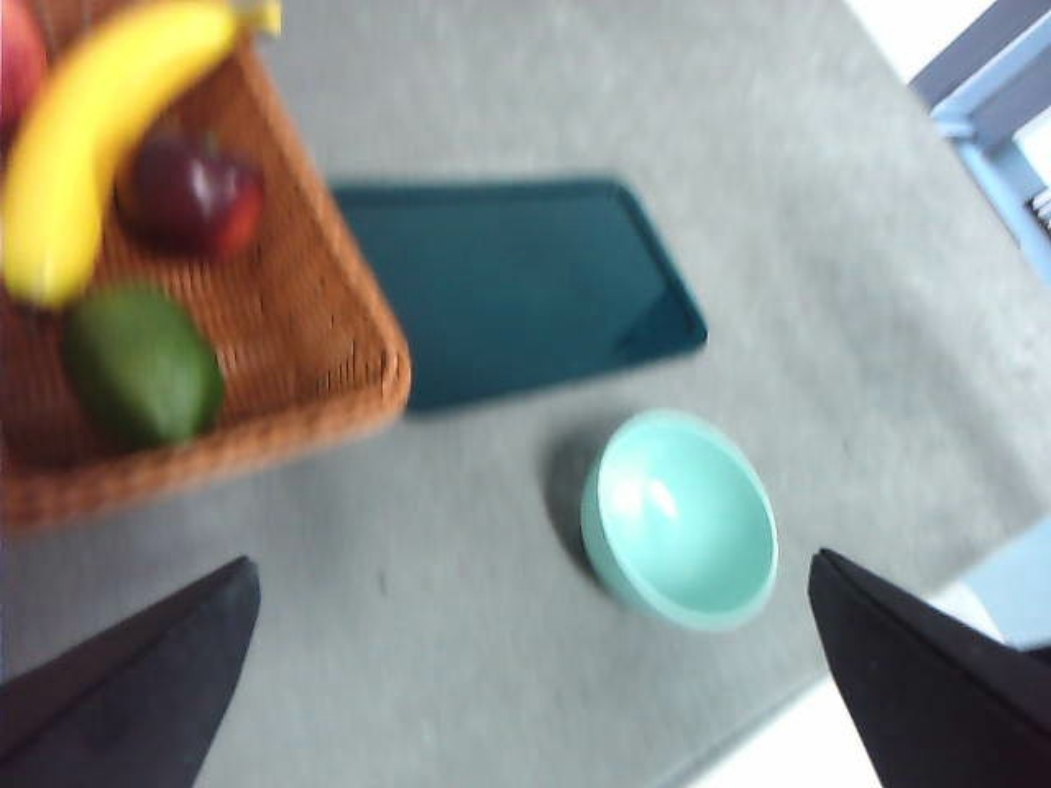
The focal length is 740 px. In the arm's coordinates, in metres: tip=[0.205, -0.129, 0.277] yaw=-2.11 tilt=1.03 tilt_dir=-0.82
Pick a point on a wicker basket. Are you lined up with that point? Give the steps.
Wicker basket: at (314, 314)
Going straight down, the gripper lands at: (283, 782)
Error right in the picture: about -0.033 m, after correcting for the viewing angle (in raw pixels, the point is right of the landing spot)
Error up in the picture: about 0.204 m
Picture right, in the arm's axes = (cos(yaw), sin(yaw)) = (cos(-2.11), sin(-2.11)) = (-0.513, -0.858)
Picture up, in the arm's axes = (-sin(yaw), cos(yaw)) = (0.858, -0.513)
Move = error right * picture right + error up * picture up = -0.033 * (-0.513, -0.858) + 0.204 * (0.858, -0.513) = (0.192, -0.076) m
Goal = tip + move = (0.205, -0.129) + (0.192, -0.076) = (0.397, -0.205) m
Distance to move = sqrt(0.192^2 + (-0.076)^2) = 0.206 m
Lined up (within 0.02 m)? 0.206 >= 0.02, so no
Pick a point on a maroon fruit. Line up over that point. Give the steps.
Maroon fruit: at (194, 196)
Going straight down, the gripper lands at: (283, 782)
Error right in the picture: about -0.096 m
Error up in the picture: about 0.225 m
Picture right, in the arm's axes = (cos(yaw), sin(yaw)) = (cos(-2.11), sin(-2.11)) = (-0.513, -0.858)
Picture up, in the arm's axes = (-sin(yaw), cos(yaw)) = (0.858, -0.513)
Move = error right * picture right + error up * picture up = -0.096 * (-0.513, -0.858) + 0.225 * (0.858, -0.513) = (0.242, -0.033) m
Goal = tip + move = (0.205, -0.129) + (0.242, -0.033) = (0.447, -0.162) m
Distance to move = sqrt(0.242^2 + (-0.033)^2) = 0.244 m
Lined up before the move (within 0.02 m)? 0.244 >= 0.02, so no
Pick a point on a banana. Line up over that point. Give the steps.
Banana: at (99, 138)
Going straight down, the gripper lands at: (283, 782)
Error right in the picture: about -0.144 m
Error up in the picture: about 0.253 m
Picture right, in the arm's axes = (cos(yaw), sin(yaw)) = (cos(-2.11), sin(-2.11)) = (-0.513, -0.858)
Picture up, in the arm's axes = (-sin(yaw), cos(yaw)) = (0.858, -0.513)
Move = error right * picture right + error up * picture up = -0.144 * (-0.513, -0.858) + 0.253 * (0.858, -0.513) = (0.291, -0.006) m
Goal = tip + move = (0.205, -0.129) + (0.291, -0.006) = (0.496, -0.135) m
Distance to move = sqrt(0.291^2 + (-0.006)^2) = 0.291 m
Lined up before the move (within 0.02 m)? 0.291 >= 0.02, so no
